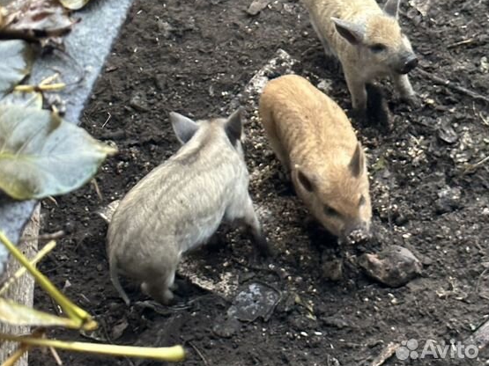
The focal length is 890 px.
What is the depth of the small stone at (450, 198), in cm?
410.2
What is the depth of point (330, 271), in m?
3.867
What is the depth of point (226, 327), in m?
3.716
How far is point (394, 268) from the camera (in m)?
3.805
